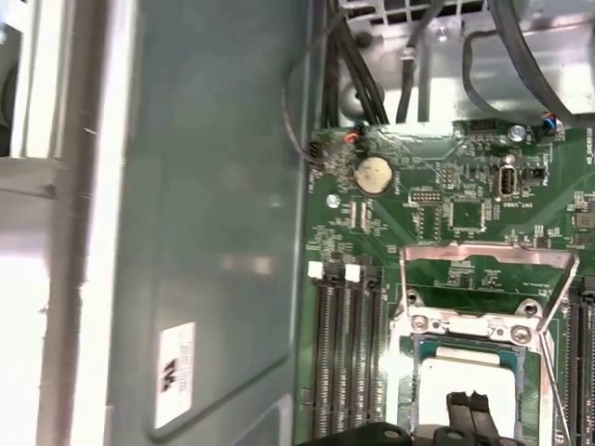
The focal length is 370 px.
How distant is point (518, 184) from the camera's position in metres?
0.16

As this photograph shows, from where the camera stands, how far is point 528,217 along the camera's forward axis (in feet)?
0.52

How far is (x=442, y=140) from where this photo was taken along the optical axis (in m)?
0.17

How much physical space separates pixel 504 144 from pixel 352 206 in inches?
2.85

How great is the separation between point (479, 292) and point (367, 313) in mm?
51

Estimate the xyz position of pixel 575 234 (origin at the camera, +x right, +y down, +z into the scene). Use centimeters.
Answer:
(11.9, 0.2, 15.4)

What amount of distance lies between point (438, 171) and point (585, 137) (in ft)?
0.20

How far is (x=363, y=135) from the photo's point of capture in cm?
18.0

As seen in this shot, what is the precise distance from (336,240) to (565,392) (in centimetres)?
11.8

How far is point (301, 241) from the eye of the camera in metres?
0.19

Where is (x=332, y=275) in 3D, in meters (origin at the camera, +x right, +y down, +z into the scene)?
(0.018, 0.022, 0.182)

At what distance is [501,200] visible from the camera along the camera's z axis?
0.16m

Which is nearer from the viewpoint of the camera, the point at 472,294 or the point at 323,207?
the point at 472,294

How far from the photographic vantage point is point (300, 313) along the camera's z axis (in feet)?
0.61

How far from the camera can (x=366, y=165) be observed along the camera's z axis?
17.7 centimetres
